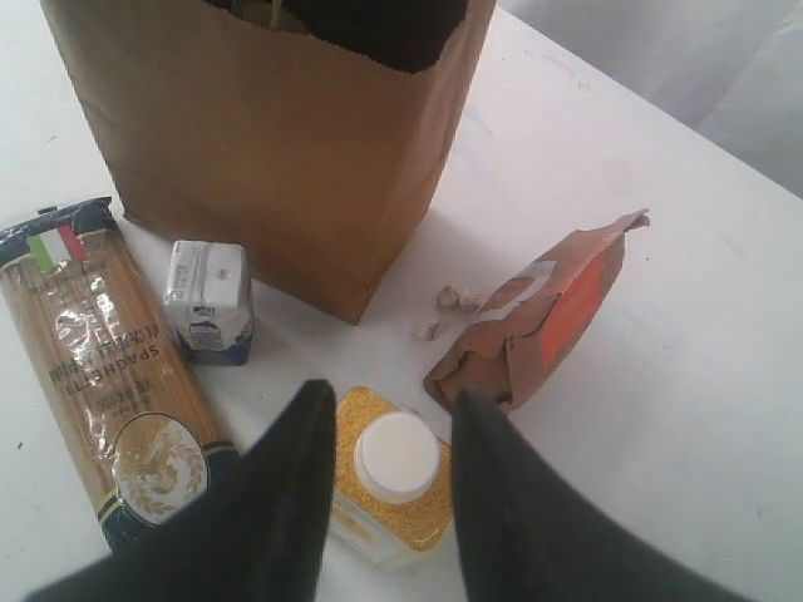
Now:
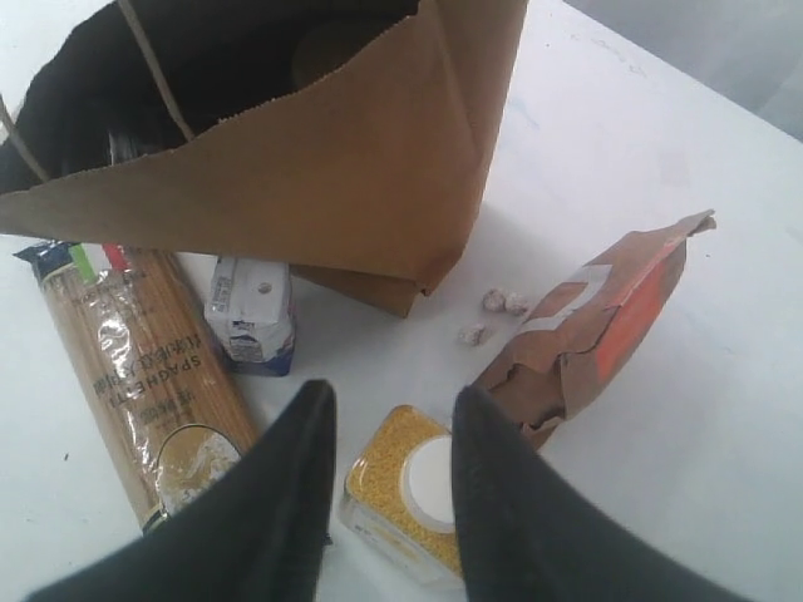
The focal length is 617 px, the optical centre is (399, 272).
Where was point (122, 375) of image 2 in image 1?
[79, 363]
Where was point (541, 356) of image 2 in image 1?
[489, 343]
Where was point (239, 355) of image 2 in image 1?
[198, 343]
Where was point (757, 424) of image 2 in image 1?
[690, 414]
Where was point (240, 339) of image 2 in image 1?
[200, 326]
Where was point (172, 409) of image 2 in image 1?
[130, 397]
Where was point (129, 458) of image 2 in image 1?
[85, 445]
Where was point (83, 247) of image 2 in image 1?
[41, 238]
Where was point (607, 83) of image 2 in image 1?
[557, 96]
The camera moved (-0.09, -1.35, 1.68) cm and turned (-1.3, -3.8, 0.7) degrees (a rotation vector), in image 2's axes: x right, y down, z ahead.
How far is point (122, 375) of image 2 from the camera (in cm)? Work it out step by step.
Match in image 1: (79, 363)
Lens distortion: small
Corrected for the turn = (79, 363) rotated by (1.3, 3.8, -0.7) degrees = (131, 350)
Shift in y = 350 - 375 = -25 px
Pixels from centre = 350 - 272 = 78 px
Depth = (focal length * move down - pixels from centre * move ahead) / shift = (617 * (-1.35) - 78 * 1.68) / (-25) = (-832.95 - 131.04) / (-25) = -963.99 / (-25) = 38.6 cm
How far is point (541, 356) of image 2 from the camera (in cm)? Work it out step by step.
Match in image 1: (489, 343)
Lens distortion: small
Corrected for the turn = (489, 343) rotated by (1.3, 3.8, -0.7) degrees = (532, 328)
Shift in y = 328 - 356 = -28 px
Pixels from centre = 328 - 272 = 56 px
Depth = (focal length * move down - pixels from centre * move ahead) / shift = (617 * (-1.35) - 56 * 1.68) / (-28) = (-832.95 - 94.08) / (-28) = -927.03 / (-28) = 33.1 cm
